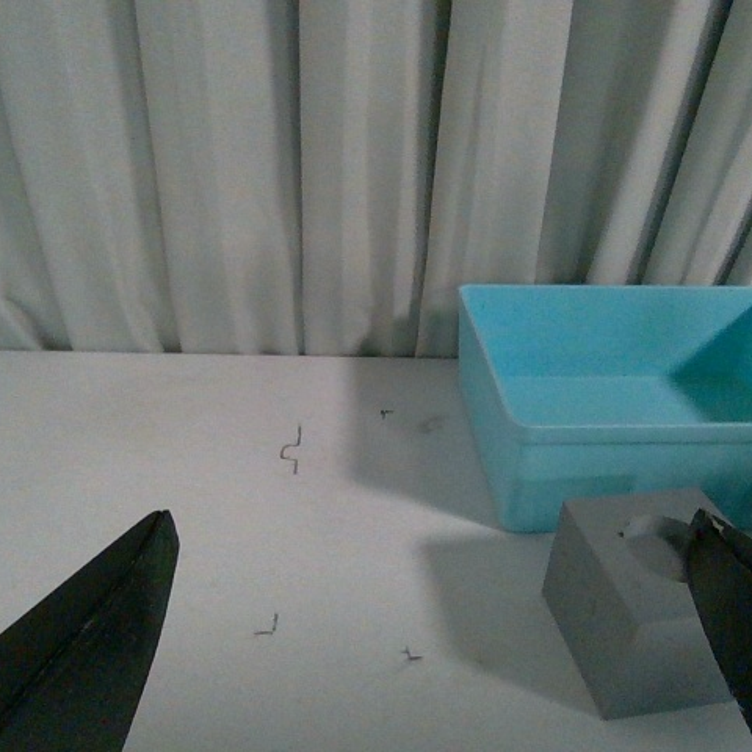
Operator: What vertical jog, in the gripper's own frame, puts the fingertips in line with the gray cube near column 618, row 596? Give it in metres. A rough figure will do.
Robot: 0.18 metres down
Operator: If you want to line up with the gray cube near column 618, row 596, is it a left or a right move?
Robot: Right
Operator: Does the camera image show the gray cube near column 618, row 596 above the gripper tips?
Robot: No
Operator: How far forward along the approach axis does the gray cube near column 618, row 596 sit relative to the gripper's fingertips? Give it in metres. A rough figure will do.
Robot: 0.14 metres
